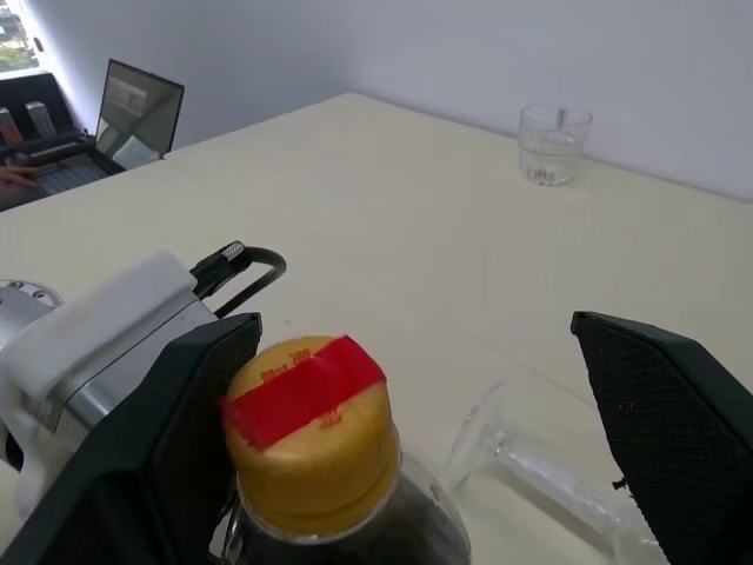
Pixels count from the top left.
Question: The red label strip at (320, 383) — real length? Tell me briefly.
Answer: The length of the red label strip at (320, 383) is about 2.5 cm.

